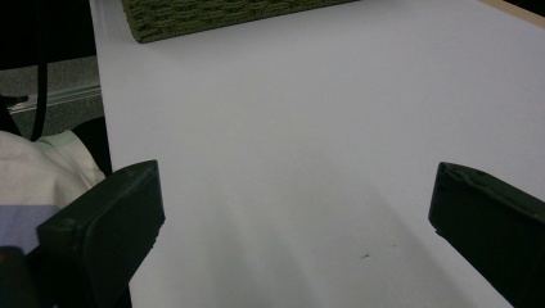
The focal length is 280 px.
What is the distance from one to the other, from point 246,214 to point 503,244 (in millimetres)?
124

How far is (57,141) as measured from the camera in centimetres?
31.5

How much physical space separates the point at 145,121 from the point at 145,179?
0.527ft

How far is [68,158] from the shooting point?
0.971ft

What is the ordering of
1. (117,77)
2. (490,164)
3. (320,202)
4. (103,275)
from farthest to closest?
(117,77), (490,164), (320,202), (103,275)

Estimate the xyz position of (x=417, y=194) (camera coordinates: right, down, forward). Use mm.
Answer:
(93, 26, 179)

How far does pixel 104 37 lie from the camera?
30.8 centimetres

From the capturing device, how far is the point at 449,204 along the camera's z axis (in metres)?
0.083

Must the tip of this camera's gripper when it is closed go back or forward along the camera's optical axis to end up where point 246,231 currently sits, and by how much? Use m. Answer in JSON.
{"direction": "forward", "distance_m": 0.049}

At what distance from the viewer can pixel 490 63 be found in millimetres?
286

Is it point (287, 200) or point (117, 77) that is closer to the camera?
point (287, 200)

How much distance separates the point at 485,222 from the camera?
0.073 meters

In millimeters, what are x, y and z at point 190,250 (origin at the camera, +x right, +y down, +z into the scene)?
(-45, 54, 153)

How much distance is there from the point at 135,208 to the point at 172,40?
282mm

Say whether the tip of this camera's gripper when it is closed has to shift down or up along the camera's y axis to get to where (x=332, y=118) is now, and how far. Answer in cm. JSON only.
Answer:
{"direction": "up", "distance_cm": 3.5}

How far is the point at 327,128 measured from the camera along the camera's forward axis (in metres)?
0.218

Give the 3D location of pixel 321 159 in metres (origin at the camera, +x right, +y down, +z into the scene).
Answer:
(0.035, 0.004, 0.197)

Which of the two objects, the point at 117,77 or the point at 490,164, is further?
the point at 117,77

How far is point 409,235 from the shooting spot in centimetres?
16.0

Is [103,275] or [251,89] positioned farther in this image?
[251,89]

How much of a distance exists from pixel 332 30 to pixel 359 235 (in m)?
0.255

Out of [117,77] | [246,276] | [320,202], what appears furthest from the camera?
[117,77]

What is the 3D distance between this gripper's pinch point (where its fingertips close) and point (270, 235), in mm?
63

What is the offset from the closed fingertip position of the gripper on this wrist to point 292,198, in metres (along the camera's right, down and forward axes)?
(0.004, 0.022, 0.064)

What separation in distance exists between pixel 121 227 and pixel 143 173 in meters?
0.017

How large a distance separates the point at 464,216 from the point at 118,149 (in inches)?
8.13

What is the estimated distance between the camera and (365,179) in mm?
186
